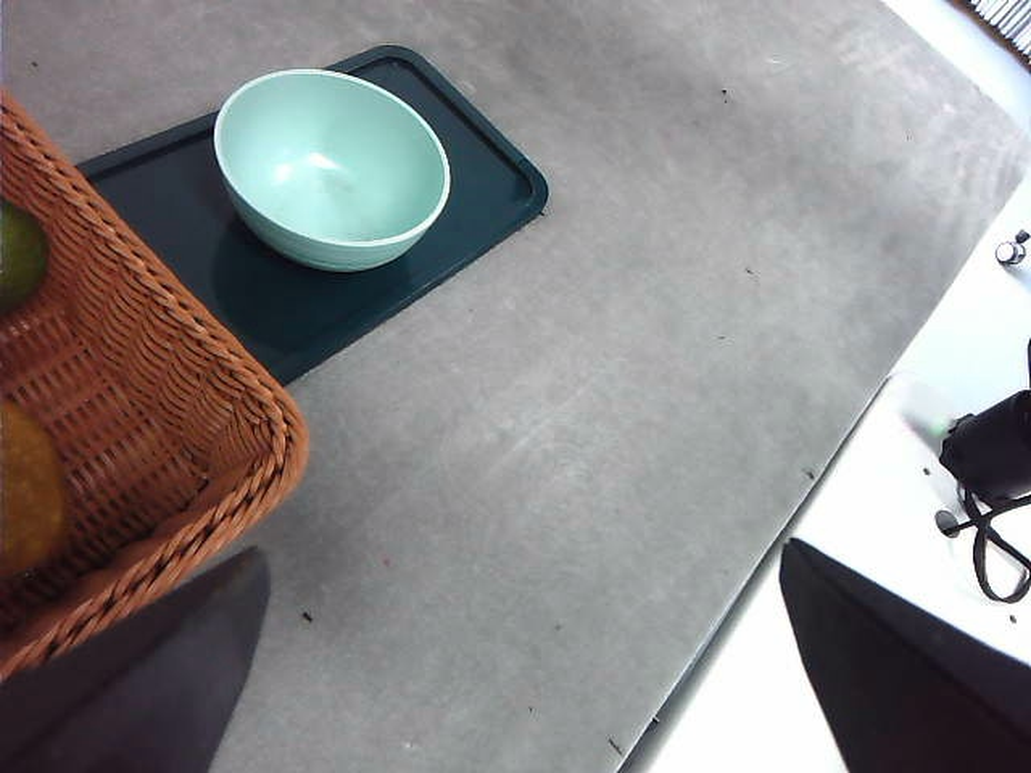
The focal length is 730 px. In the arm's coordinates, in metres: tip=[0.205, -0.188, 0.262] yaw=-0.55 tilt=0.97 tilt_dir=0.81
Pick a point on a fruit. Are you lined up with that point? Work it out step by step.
Fruit: at (23, 240)
Spot straight below the gripper: (373, 749)
Gap right in the image ~ -0.176 m
Gap up in the image ~ 0.184 m
Image right, in the arm's axes = (cos(yaw), sin(yaw)) = (cos(-0.55), sin(-0.55)) = (0.853, -0.523)
Image up, in the arm's axes = (-sin(yaw), cos(yaw)) = (0.523, 0.853)
Move = gap right * image right + gap up * image up = -0.176 * (0.853, -0.523) + 0.184 * (0.523, 0.853) = (-0.054, 0.249) m
Goal = tip + move = (0.205, -0.188) + (-0.054, 0.249) = (0.151, 0.061) m
Distance to move = sqrt((-0.054)**2 + 0.249**2) = 0.255 m
Lined up (within 0.02 m)? 0.255 >= 0.02, so no
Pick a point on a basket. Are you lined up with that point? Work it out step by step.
Basket: at (181, 442)
Spot straight below the gripper: (373, 749)
Gap right in the image ~ -0.104 m
Gap up in the image ~ 0.123 m
Image right, in the arm's axes = (cos(yaw), sin(yaw)) = (cos(-0.55), sin(-0.55)) = (0.853, -0.523)
Image up, in the arm's axes = (-sin(yaw), cos(yaw)) = (0.523, 0.853)
Move = gap right * image right + gap up * image up = -0.104 * (0.853, -0.523) + 0.123 * (0.523, 0.853) = (-0.024, 0.159) m
Goal = tip + move = (0.205, -0.188) + (-0.024, 0.159) = (0.181, -0.029) m
Distance to move = sqrt((-0.024)**2 + 0.159**2) = 0.161 m
Lined up (within 0.02 m)? 0.161 >= 0.02, so no
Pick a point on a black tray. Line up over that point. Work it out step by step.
Black tray: at (292, 313)
Spot straight below the gripper: (373, 749)
Gap right in the image ~ -0.068 m
Gap up in the image ~ 0.209 m
Image right, in the arm's axes = (cos(yaw), sin(yaw)) = (cos(-0.55), sin(-0.55)) = (0.853, -0.523)
Image up, in the arm's axes = (-sin(yaw), cos(yaw)) = (0.523, 0.853)
Move = gap right * image right + gap up * image up = -0.068 * (0.853, -0.523) + 0.209 * (0.523, 0.853) = (0.051, 0.214) m
Goal = tip + move = (0.205, -0.188) + (0.051, 0.214) = (0.256, 0.026) m
Distance to move = sqrt(0.051**2 + 0.214**2) = 0.220 m
Lined up to begin with (within 0.02 m)? 0.220 >= 0.02, so no
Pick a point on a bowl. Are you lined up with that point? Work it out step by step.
Bowl: at (334, 169)
Spot straight below the gripper: (373, 749)
Gap right in the image ~ -0.061 m
Gap up in the image ~ 0.311 m
Image right, in the arm's axes = (cos(yaw), sin(yaw)) = (cos(-0.55), sin(-0.55)) = (0.853, -0.523)
Image up, in the arm's axes = (-sin(yaw), cos(yaw)) = (0.523, 0.853)
Move = gap right * image right + gap up * image up = -0.061 * (0.853, -0.523) + 0.311 * (0.523, 0.853) = (0.111, 0.297) m
Goal = tip + move = (0.205, -0.188) + (0.111, 0.297) = (0.316, 0.109) m
Distance to move = sqrt(0.111**2 + 0.297**2) = 0.317 m
Lined up (within 0.02 m)? 0.317 >= 0.02, so no
